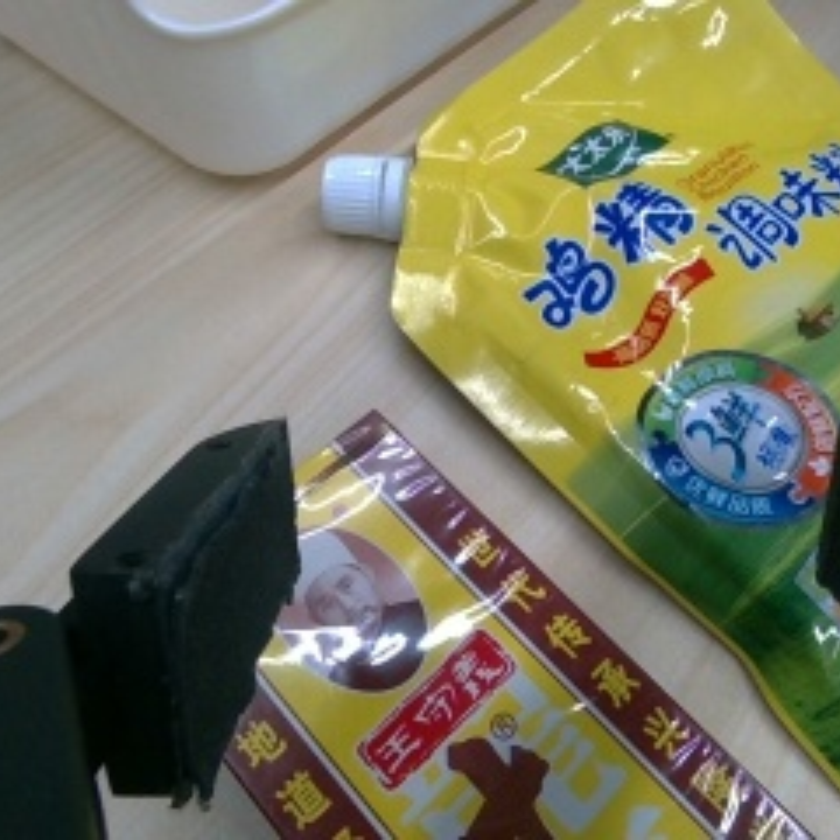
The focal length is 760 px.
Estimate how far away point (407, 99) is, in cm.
23.3
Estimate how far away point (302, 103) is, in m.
0.197
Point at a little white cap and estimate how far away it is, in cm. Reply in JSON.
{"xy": [362, 190], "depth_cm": 18.9}
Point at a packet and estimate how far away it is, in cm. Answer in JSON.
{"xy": [708, 274], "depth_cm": 17.8}
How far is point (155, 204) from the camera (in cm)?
20.8
